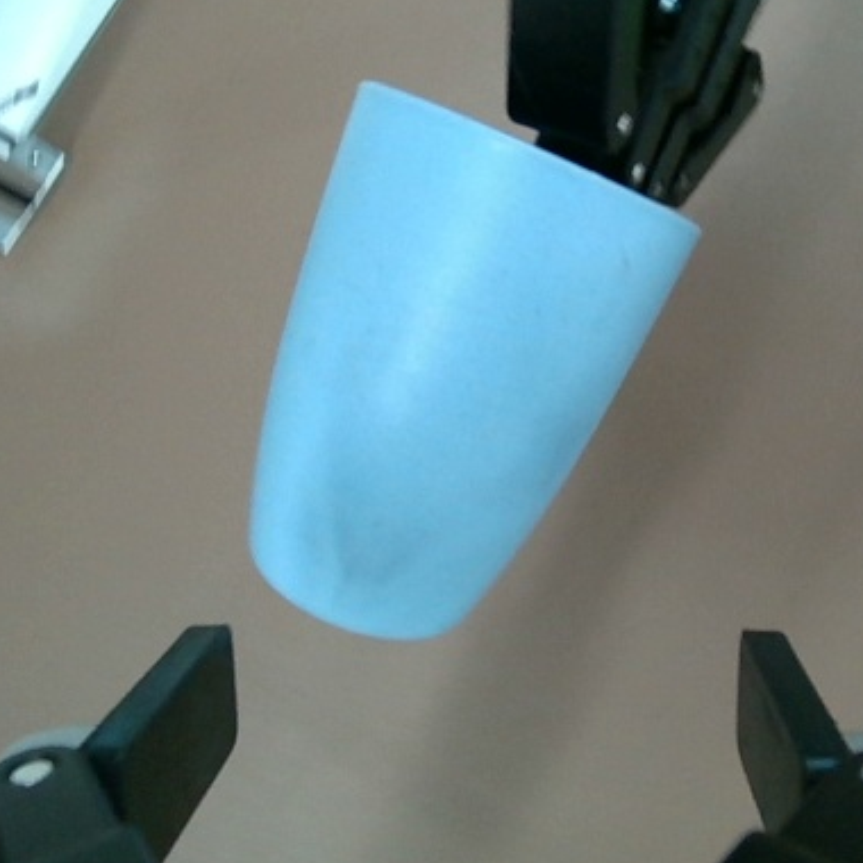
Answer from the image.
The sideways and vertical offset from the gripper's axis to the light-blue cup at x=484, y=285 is 0.5 centimeters left and 7.4 centimeters up.
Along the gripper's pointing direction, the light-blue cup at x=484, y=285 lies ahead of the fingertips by 8.0 centimeters.
